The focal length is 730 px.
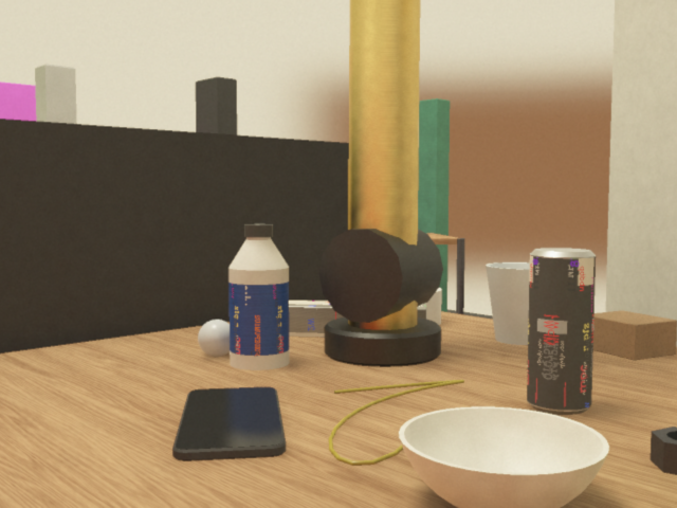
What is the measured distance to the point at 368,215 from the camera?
2.575 feet

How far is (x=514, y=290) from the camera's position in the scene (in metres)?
0.870

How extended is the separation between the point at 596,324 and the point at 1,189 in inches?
27.71

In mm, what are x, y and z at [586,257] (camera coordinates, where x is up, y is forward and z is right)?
(-3, 588, 200)

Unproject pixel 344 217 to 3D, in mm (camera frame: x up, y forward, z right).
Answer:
(61, 1219, 10)

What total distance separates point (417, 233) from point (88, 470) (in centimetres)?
45.0

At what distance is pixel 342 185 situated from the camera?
1212mm

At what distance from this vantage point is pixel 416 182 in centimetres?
79.9

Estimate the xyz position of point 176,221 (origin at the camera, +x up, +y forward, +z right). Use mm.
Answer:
(44, 1008, -222)

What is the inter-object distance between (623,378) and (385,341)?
0.782 feet

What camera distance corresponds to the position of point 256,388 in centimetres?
65.2

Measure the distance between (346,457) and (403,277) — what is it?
0.282 metres

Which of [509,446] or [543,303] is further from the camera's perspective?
[543,303]

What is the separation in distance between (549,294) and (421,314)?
328 mm

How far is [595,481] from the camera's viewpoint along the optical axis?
1.509 ft

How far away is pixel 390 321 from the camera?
79.0 cm

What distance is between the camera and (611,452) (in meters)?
0.511

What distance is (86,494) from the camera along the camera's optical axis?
44.3cm

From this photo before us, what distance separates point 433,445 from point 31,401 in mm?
373
